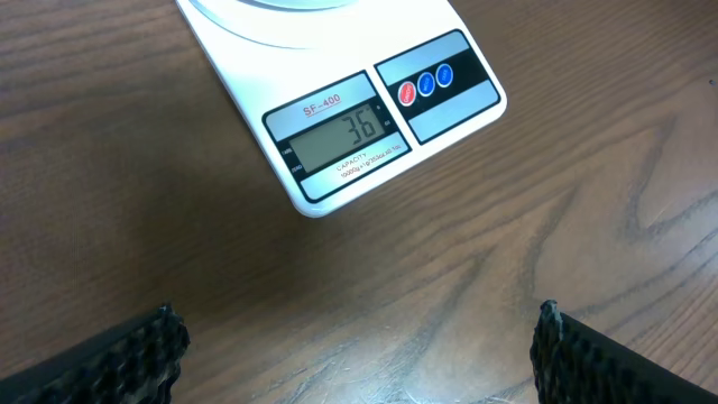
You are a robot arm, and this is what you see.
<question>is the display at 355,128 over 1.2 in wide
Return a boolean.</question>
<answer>false</answer>
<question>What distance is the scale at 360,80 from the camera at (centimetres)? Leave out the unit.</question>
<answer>21.0</answer>
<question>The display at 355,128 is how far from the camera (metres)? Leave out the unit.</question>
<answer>0.204</answer>
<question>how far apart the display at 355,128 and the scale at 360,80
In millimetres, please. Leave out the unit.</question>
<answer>30</answer>
